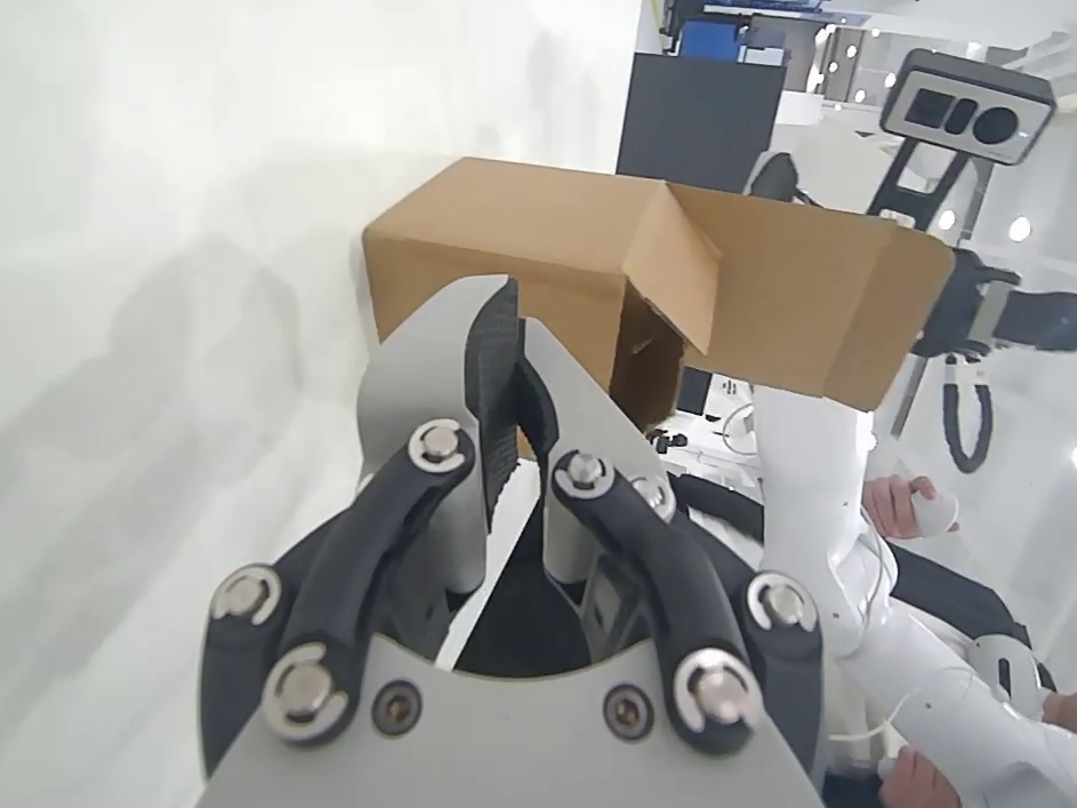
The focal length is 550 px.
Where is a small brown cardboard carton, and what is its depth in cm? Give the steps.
Position in the image: (858, 294)
Endpoints: (366, 255), (908, 348)
Apparent size = sqrt((908 - 366)^2 + (348 - 255)^2) = 550 px
Actual size ≈ 18.8 cm
Distance = focal length * actual size / apparent size = 550 * 18.8 / 550 = 18.8 cm
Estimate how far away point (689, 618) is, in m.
0.065
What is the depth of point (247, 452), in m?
0.134
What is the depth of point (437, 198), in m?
0.179
